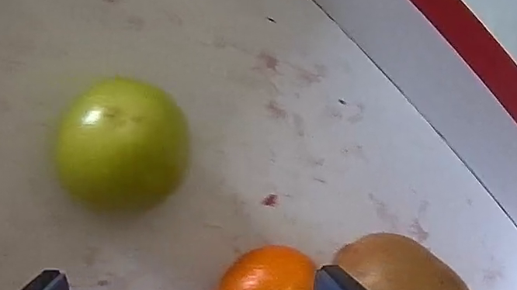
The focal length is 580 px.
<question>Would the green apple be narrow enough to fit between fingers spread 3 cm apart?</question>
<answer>No.</answer>
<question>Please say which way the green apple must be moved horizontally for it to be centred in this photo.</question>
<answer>right</answer>
